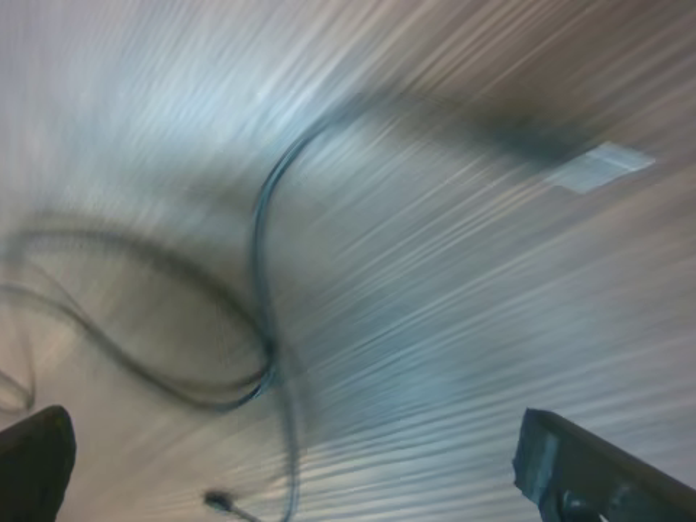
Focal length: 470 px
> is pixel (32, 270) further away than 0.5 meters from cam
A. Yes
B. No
B
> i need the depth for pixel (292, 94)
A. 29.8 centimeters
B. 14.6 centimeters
B
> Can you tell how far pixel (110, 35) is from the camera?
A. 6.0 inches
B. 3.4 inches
A
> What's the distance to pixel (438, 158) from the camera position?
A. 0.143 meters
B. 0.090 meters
A
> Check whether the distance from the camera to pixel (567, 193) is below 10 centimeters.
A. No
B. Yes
A
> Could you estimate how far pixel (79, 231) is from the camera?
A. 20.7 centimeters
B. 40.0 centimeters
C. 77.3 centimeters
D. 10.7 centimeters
A
